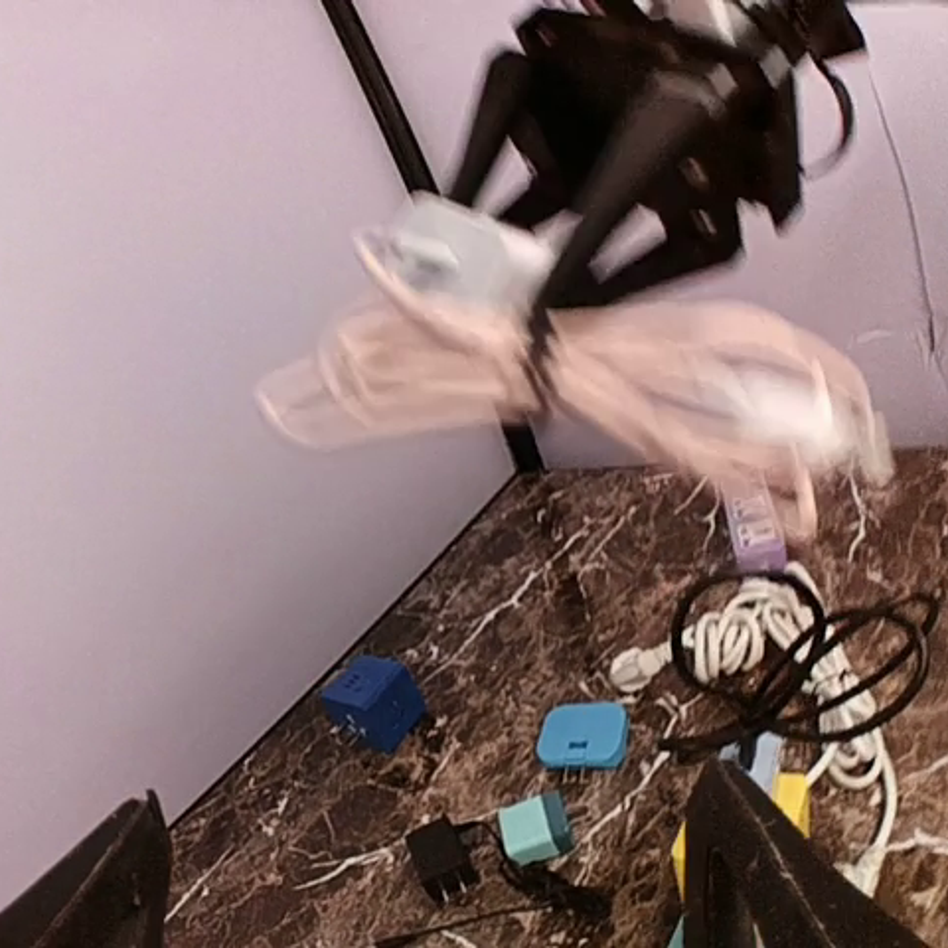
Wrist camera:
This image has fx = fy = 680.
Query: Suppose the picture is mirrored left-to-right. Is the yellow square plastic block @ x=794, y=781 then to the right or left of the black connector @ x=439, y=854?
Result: left
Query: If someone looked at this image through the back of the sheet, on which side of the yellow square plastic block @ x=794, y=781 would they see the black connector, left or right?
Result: right
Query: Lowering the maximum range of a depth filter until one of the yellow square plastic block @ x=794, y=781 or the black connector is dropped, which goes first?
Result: the black connector
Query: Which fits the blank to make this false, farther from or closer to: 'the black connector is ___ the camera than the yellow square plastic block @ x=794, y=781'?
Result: closer to
